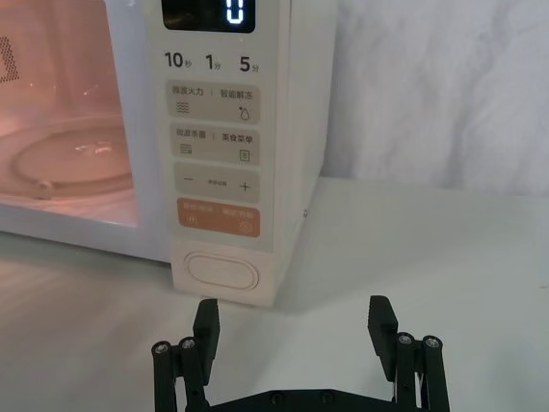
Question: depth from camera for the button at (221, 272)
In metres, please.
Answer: roughly 0.278 metres

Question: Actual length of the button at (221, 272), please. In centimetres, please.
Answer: roughly 5.7 centimetres

